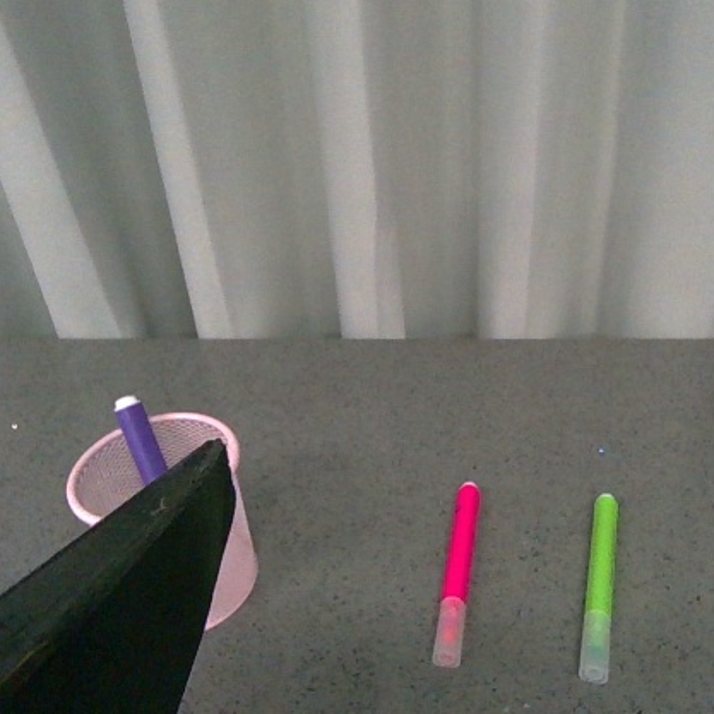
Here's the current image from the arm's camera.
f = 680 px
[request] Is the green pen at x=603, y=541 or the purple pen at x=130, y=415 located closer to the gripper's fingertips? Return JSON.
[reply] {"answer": "purple pen"}
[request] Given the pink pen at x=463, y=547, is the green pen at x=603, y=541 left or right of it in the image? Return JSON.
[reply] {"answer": "right"}
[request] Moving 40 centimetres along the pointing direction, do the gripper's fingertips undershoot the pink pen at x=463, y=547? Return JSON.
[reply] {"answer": false}
